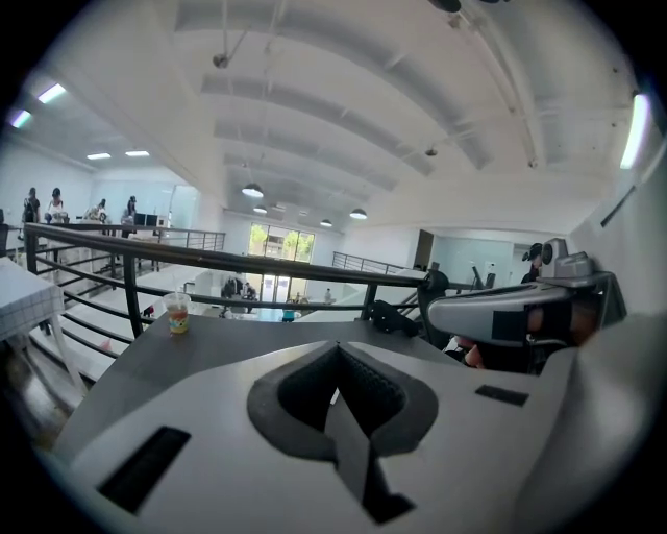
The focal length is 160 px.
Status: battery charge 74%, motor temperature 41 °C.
Q: Give me the depth of pixel x=397, y=140. (in meters)
A: 2.92
Q: Depth of pixel x=450, y=209 from the viewer? (in meters)
A: 3.43
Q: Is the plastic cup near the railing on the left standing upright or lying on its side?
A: The plastic cup is standing upright.
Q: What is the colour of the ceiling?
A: The ceiling is white.
Q: Pixel x=242, y=215 vs pixel x=281, y=269, which is nearer the lens?
A: pixel x=281, y=269
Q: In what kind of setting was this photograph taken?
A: It was taken indoors, on an upper level of a large, bright, open space with a high ceiling.
Q: Please report the distance between the lens and the black railing seen at x=208, y=252. (in meters)
A: 0.61
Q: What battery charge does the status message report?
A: 74%
